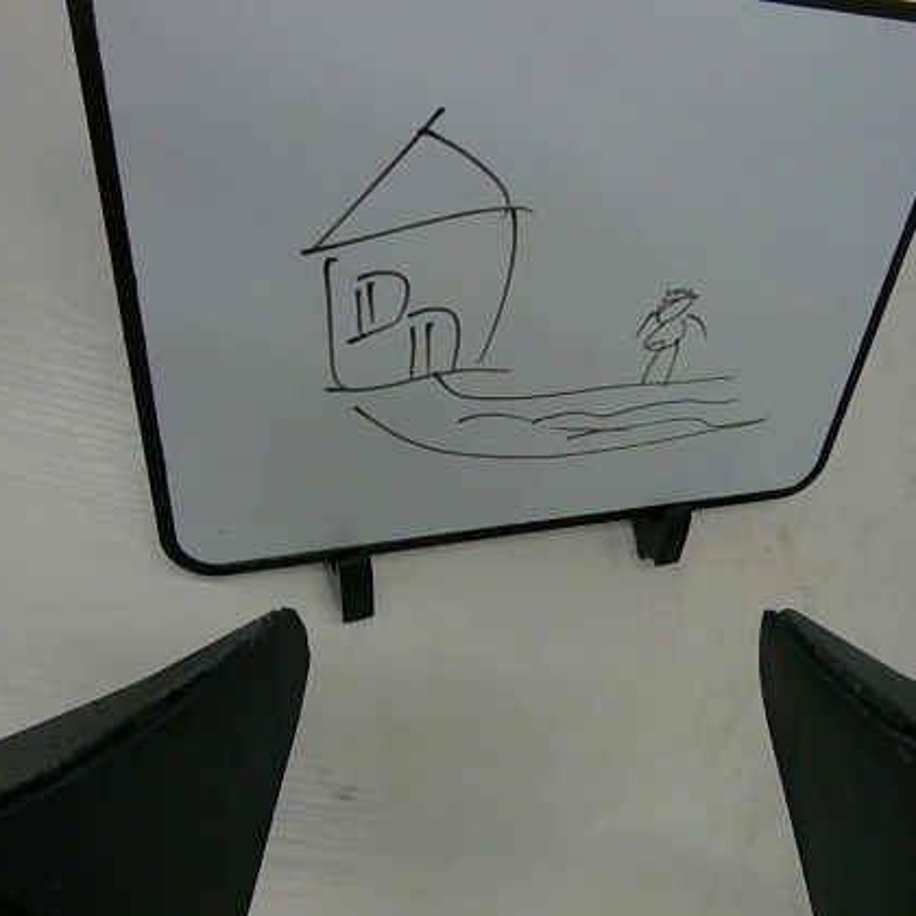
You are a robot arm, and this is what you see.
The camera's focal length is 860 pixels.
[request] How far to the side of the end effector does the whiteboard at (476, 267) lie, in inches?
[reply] left 1.1 inches
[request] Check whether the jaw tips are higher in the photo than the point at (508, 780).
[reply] yes
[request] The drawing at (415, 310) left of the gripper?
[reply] yes
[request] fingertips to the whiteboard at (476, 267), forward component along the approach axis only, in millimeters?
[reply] 172 millimeters
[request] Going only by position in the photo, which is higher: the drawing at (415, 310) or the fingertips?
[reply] the drawing at (415, 310)
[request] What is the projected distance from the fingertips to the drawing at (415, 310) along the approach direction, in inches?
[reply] 6.3 inches
